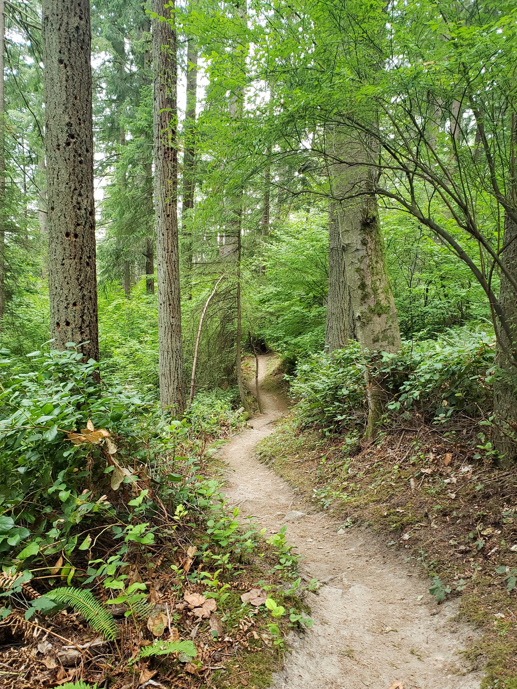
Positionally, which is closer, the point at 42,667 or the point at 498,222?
the point at 42,667

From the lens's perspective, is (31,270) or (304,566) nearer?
(304,566)

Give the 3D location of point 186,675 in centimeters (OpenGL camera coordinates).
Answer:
(-38, -175, -200)

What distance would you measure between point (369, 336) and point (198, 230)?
7.33 meters

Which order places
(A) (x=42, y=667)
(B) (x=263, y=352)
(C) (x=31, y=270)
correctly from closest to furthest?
(A) (x=42, y=667) < (C) (x=31, y=270) < (B) (x=263, y=352)

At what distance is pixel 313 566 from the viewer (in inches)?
144

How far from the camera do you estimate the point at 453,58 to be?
2.65m

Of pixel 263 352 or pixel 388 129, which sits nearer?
pixel 388 129

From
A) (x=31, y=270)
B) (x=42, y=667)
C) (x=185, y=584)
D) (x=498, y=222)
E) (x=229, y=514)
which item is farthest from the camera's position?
(x=31, y=270)

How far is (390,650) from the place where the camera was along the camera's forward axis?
2614 millimetres

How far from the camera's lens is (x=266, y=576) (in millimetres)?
3014

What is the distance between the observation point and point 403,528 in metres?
3.86

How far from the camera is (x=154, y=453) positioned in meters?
3.45

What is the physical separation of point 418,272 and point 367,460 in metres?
6.88

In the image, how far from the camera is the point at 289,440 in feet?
25.3

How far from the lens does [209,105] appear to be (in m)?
4.34

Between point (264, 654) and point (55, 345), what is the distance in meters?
3.19

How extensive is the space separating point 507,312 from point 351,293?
8.96 feet

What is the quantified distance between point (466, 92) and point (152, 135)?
13532 mm

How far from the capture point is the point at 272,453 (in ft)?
24.5

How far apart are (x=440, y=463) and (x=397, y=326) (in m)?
2.40

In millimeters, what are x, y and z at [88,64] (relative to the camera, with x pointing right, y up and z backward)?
(-1839, 3024, -4181)

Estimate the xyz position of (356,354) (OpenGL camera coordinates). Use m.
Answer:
(1.62, -0.17, -6.40)
